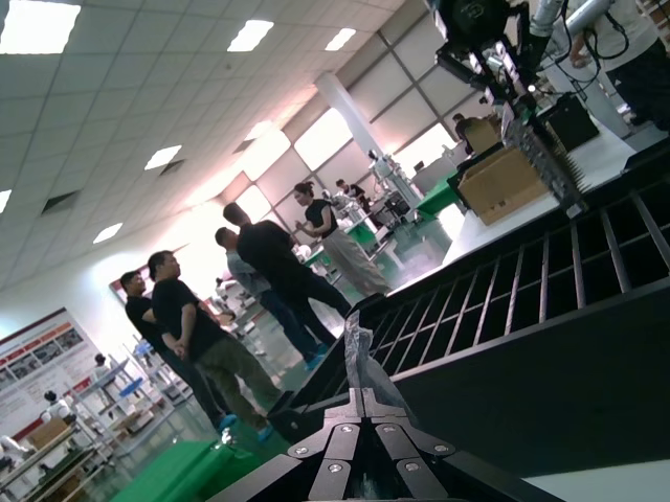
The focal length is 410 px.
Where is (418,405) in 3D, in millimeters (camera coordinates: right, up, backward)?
(91, -168, -439)

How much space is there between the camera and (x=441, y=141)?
274.96 inches

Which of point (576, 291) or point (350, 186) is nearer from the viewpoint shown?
point (576, 291)

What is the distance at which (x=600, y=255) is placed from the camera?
0.442m

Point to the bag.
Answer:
(356, 350)

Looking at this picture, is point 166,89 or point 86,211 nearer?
point 166,89

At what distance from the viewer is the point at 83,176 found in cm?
530.7

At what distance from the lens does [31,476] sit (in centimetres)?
535.6

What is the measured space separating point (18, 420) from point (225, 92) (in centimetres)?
550.2

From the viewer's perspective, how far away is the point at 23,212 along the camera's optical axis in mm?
5141

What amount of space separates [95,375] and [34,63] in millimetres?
4807

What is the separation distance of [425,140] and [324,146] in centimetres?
186.5

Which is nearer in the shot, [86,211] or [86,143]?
[86,143]

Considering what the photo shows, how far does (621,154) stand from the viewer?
1075 millimetres

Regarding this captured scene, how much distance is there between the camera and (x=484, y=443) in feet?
1.384

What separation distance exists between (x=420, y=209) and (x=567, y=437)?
2721 mm

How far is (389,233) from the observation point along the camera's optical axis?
22.454 ft

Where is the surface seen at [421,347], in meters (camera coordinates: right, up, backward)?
(0.120, -0.134, -0.558)
